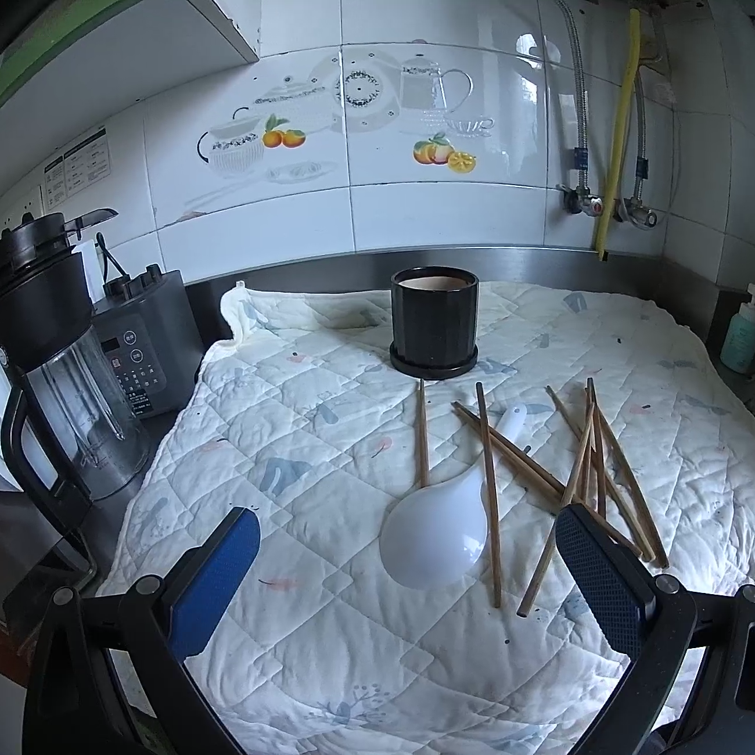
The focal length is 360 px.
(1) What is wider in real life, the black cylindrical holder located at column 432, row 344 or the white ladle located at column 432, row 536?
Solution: the black cylindrical holder
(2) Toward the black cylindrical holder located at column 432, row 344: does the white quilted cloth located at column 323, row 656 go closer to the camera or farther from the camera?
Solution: farther
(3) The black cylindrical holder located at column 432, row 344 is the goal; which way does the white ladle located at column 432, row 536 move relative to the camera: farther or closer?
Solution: farther
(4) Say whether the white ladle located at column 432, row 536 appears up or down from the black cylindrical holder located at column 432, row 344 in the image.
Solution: down
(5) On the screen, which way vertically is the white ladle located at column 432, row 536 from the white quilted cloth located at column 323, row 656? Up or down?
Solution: up
